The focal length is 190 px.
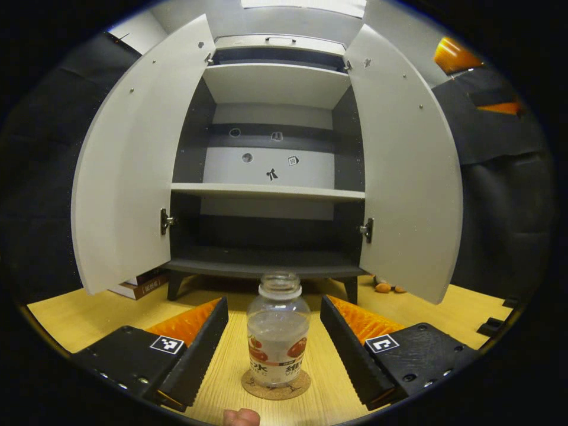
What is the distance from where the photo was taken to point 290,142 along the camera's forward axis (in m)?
0.62

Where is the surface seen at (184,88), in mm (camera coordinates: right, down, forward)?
(-224, -329, 299)

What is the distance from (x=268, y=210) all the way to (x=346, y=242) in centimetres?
26.8

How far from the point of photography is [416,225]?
24.1cm

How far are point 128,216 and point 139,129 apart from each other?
0.508 feet

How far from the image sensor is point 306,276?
1.193 ft

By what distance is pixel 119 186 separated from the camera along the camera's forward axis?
185 millimetres

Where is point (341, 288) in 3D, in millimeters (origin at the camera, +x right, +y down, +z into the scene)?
(179, 263, 524)

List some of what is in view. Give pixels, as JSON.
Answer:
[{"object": "coaster", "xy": [276, 385]}, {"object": "bottle", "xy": [278, 332]}, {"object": "wooden table", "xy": [74, 319]}]

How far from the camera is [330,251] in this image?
573 mm

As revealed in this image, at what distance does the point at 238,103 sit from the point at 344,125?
40.2 centimetres

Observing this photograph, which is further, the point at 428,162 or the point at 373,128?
the point at 373,128

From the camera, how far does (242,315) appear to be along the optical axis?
35.4 centimetres

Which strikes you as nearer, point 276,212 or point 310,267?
point 310,267

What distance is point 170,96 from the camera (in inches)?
10.09

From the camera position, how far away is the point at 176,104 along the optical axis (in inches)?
11.41

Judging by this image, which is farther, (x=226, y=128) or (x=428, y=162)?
(x=226, y=128)

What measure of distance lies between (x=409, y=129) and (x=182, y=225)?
54.6 cm
